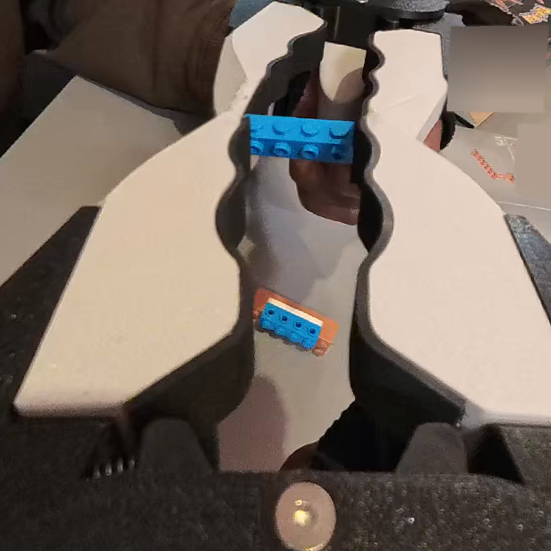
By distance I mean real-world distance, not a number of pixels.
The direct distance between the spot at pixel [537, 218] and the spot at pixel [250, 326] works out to 37.2 centimetres.
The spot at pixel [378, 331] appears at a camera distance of 7.6 centimetres.
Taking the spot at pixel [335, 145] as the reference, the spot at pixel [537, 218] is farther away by 25.2 centimetres.
